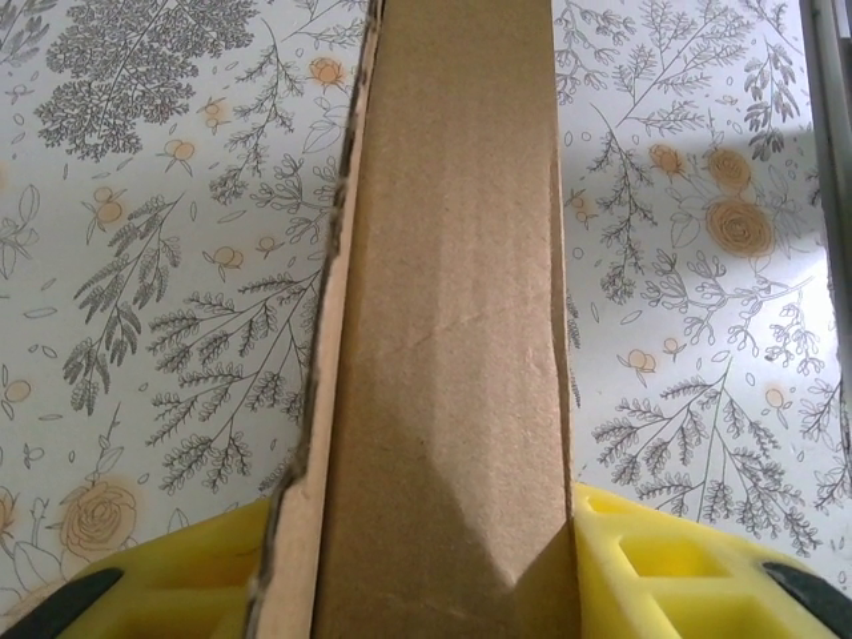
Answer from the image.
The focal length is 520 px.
1. how far is the hand from the cardboard at pixel [445, 505] at the finger tips
about 2.7 centimetres
